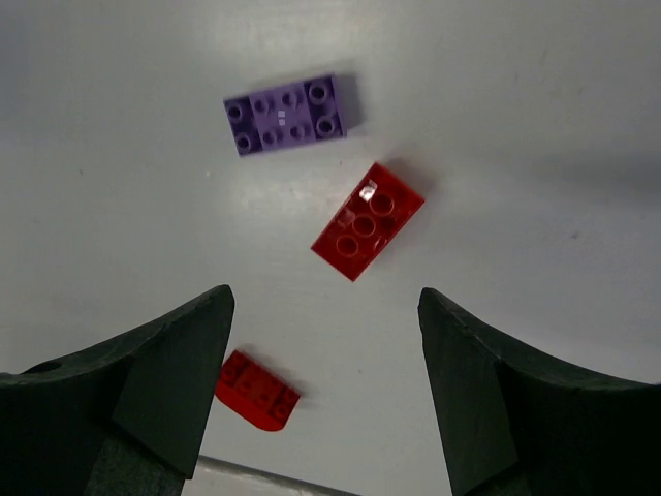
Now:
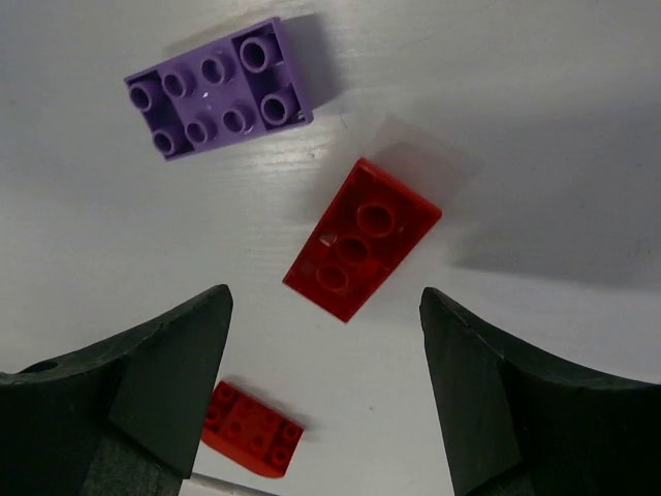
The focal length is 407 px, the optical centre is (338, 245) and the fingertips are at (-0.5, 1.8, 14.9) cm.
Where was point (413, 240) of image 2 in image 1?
[405, 218]
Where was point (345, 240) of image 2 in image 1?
[359, 217]
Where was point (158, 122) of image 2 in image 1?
[243, 129]
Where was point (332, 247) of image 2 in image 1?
[349, 223]
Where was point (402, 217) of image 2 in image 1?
[399, 202]
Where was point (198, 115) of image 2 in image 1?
[272, 127]
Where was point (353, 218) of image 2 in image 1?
[367, 202]
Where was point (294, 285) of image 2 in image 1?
[319, 251]
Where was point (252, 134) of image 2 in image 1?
[306, 142]
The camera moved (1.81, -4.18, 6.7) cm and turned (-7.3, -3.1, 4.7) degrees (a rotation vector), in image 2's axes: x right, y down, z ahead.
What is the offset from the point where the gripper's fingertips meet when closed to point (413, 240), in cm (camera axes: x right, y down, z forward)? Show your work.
Match in image 1: (405, 218)
Lens distortion: small
Without the rotation = (405, 218) rotated by (7.3, 3.1, -4.7) degrees = (425, 158)
Disparity in y = 158 - 240 = -82 px
Pixels from centre = 158 - 245 = -87 px
Depth = (focal length * move down - pixels from centre * move ahead) / disparity = (407 * (-4.18) - (-87) * 6.7) / (-82) = (-1701.26 - (-582.9)) / (-82) = -1118.36 / (-82) = 13.6 cm
Right of the camera = (x - centre x) * depth / focal length = (413 - 338) * 13.6 / 407 = 2.5 cm
Down from the camera = (y - centre y) * depth / focal length = (240 - 245) * 13.6 / 407 = -0.2 cm
From the fingertips = (right, down, depth) - fingertips = (2.5, -0.2, 13.6) - (-0.5, 1.8, 14.9) = (3.0, -2.0, -1.3) cm
Is that point where the fingertips would close? no
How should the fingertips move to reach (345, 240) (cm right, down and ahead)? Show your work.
Match in image 1: (359, 217)
Lens distortion: small
Without the rotation = (359, 217) rotated by (7.3, 3.1, -4.7) degrees = (377, 161)
Disparity in y = 161 - 240 = -79 px
Pixels from centre = 161 - 245 = -84 px
Depth = (focal length * move down - pixels from centre * move ahead) / disparity = (407 * (-4.18) - (-84) * 6.7) / (-79) = (-1701.26 - (-562.8)) / (-79) = -1138.46 / (-79) = 14.4 cm
Right of the camera = (x - centre x) * depth / focal length = (345 - 338) * 14.4 / 407 = 0.2 cm
Down from the camera = (y - centre y) * depth / focal length = (240 - 245) * 14.4 / 407 = -0.2 cm
From the fingertips = (right, down, depth) - fingertips = (0.2, -0.2, 14.4) - (-0.5, 1.8, 14.9) = (0.7, -2.0, -0.5) cm
Is that point where the fingertips would close? maybe
